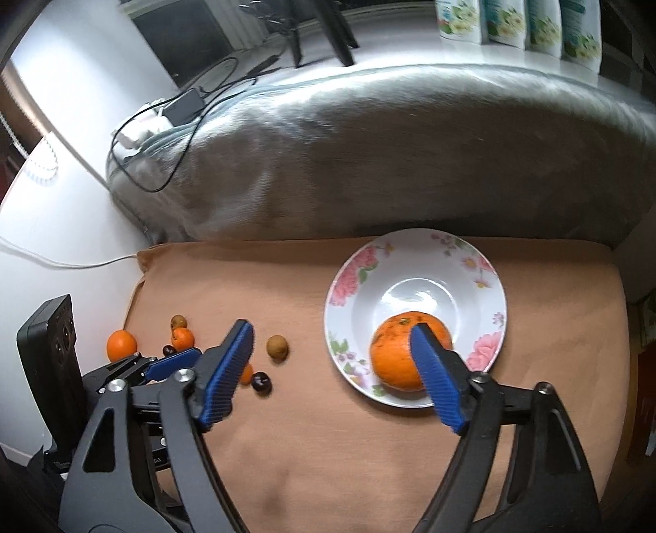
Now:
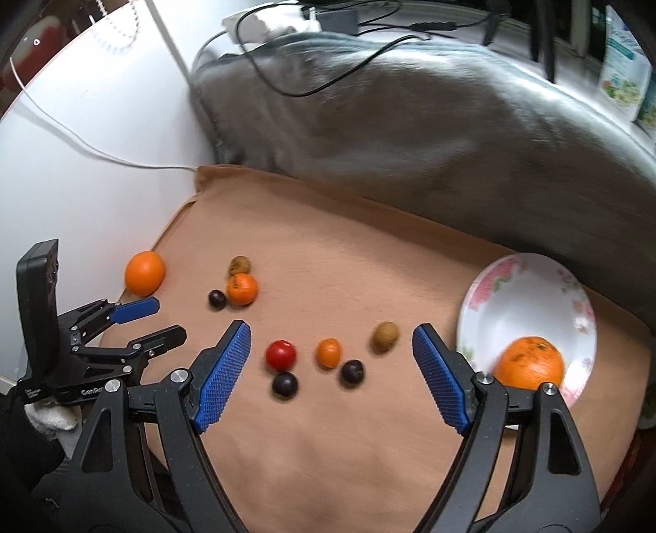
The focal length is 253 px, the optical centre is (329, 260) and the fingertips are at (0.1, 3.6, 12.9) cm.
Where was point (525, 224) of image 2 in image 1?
[365, 210]
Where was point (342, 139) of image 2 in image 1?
[206, 204]
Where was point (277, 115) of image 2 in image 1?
[166, 200]
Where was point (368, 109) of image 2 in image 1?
[206, 178]
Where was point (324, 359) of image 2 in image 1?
[242, 377]
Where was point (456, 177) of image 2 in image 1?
[278, 202]
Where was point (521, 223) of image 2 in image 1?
[362, 211]
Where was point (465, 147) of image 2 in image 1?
[267, 178]
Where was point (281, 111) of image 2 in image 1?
[165, 197]
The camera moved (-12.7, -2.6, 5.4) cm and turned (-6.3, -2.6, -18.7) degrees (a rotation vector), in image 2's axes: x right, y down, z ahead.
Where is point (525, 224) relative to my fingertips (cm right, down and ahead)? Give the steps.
Same point in image 1: (365, 210)
Lens distortion: too large to triangulate
Depth ≈ 19.5 cm
Right of the camera ≈ 19.7 cm
Down from the camera ≈ -3.7 cm
From the fingertips = (right, down, depth) - fingertips = (19.7, -3.7, 19.5) - (0.1, 3.6, 12.9) = (19.6, -7.3, 6.6) cm
Would closing now pinch that exact spot? no
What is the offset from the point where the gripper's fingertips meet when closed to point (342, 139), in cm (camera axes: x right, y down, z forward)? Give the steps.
Same point in image 1: (206, 204)
Lens distortion: too large to triangulate
Depth ≈ 24.2 cm
Right of the camera ≈ 1.4 cm
Down from the camera ≈ -12.6 cm
From the fingertips = (right, down, depth) - fingertips = (1.4, -12.6, 24.2) - (0.1, 3.6, 12.9) = (1.3, -16.2, 11.3) cm
Would closing now pinch that exact spot? no
